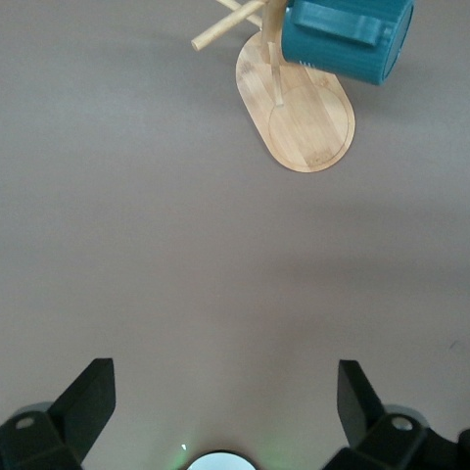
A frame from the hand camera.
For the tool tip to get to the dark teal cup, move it 9 centimetres to the right, 21 centimetres up and 16 centimetres forward.
